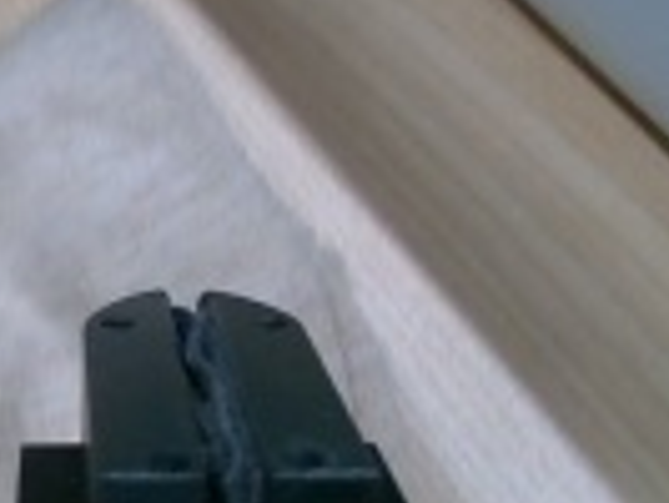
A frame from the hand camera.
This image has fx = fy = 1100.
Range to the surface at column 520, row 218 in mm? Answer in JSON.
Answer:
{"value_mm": 180}
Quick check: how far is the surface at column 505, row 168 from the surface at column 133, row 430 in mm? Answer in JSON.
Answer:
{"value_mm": 122}
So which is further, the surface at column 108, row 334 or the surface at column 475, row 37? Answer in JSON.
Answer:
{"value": "surface at column 475, row 37"}
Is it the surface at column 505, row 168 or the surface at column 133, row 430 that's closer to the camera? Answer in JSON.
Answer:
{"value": "surface at column 133, row 430"}
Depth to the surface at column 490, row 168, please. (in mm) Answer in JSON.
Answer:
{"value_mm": 184}
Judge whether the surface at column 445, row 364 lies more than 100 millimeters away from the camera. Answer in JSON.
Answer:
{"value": true}
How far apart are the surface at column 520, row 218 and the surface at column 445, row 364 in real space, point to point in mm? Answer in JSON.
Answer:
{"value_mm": 28}
